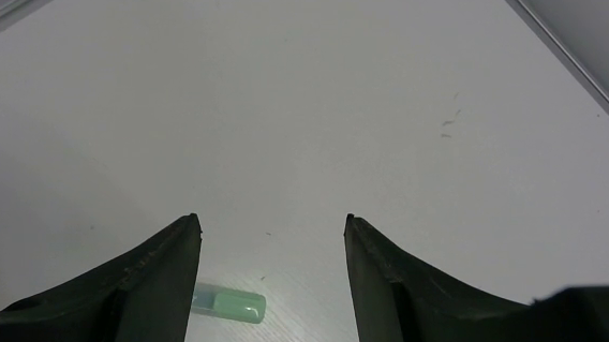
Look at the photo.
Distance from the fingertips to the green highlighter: 21.8 cm.
